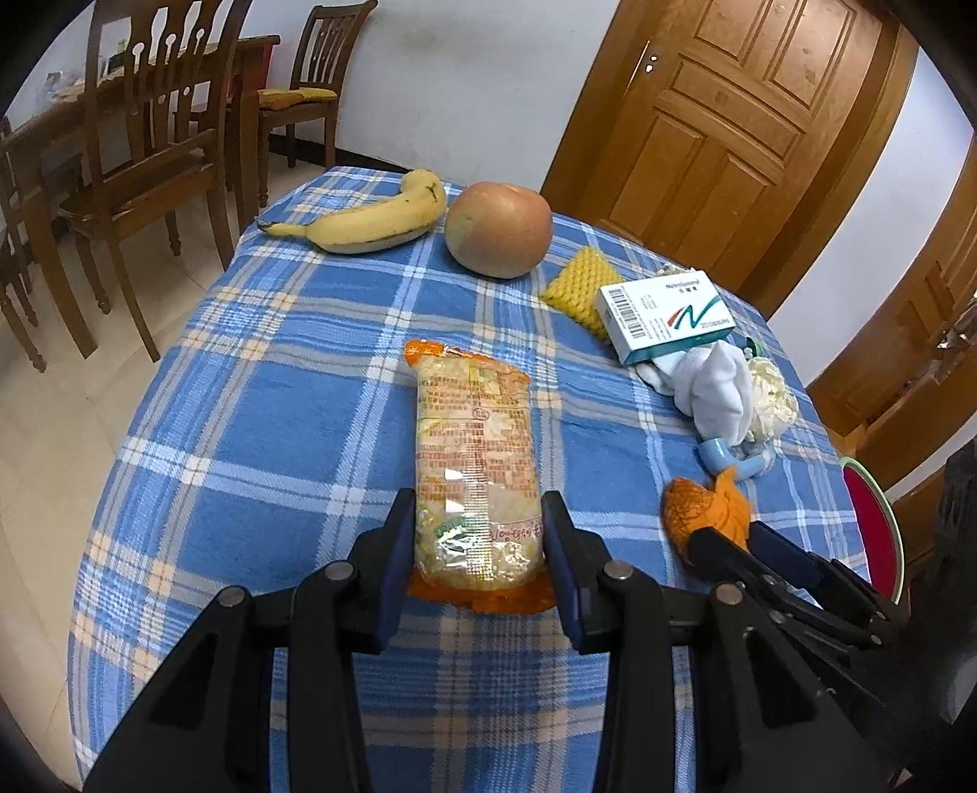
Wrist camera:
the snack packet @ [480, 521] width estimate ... 4 centimetres
